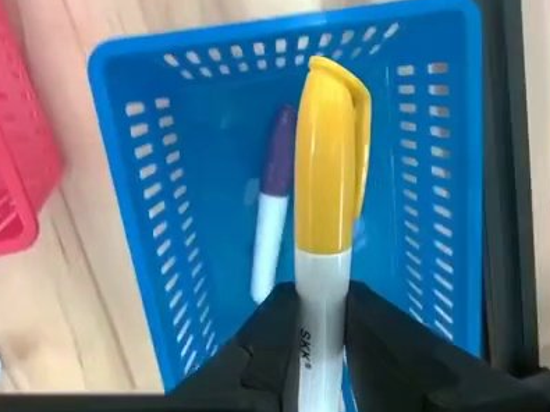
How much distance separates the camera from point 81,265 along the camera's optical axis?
0.207 metres

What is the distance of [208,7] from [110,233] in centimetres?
10.5

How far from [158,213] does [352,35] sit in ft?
0.288

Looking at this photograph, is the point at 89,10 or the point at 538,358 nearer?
the point at 89,10

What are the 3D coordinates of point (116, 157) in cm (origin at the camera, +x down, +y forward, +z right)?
(-1.4, 13.7, -4.8)

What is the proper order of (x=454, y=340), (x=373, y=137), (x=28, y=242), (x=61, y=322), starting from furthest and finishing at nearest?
(x=61, y=322)
(x=373, y=137)
(x=454, y=340)
(x=28, y=242)

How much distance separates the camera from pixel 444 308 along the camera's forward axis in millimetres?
168

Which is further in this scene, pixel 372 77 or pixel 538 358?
pixel 538 358

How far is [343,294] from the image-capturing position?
0.313 feet

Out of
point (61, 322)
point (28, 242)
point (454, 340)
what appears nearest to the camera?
point (28, 242)

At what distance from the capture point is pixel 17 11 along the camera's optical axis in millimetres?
177

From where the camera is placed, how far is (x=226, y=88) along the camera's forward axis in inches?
7.27

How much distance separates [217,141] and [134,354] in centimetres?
11.4

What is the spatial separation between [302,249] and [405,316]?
0.024m

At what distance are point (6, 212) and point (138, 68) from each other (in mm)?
80

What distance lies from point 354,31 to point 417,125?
4.9cm

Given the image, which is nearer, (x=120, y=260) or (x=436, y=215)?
(x=436, y=215)

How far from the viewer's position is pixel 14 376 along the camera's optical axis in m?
0.222

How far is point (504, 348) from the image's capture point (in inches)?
8.04

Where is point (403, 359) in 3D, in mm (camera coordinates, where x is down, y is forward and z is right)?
(23, 67, 19)

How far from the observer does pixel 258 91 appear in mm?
185

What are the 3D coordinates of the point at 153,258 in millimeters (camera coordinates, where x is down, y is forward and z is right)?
(18, 153, -41)

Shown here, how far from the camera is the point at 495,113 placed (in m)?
0.171
